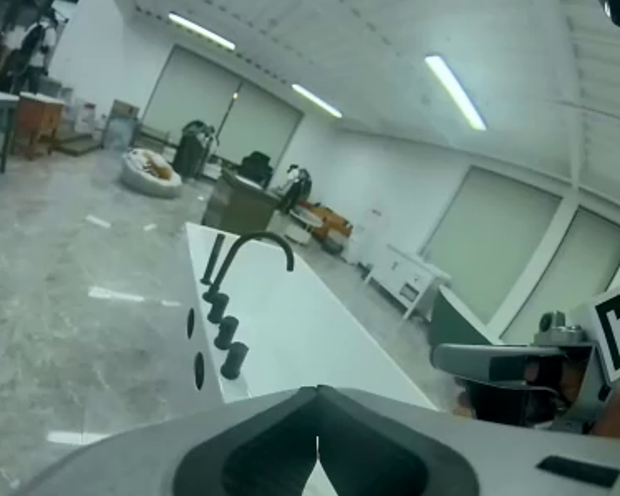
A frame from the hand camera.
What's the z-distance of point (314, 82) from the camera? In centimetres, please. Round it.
463 cm
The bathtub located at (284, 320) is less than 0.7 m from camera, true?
nope
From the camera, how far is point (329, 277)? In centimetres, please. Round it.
345 cm
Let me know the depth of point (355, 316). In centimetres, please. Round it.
272 cm
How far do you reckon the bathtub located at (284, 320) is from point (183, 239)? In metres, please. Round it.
0.73 m
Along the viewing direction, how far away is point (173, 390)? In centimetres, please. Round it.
87 cm
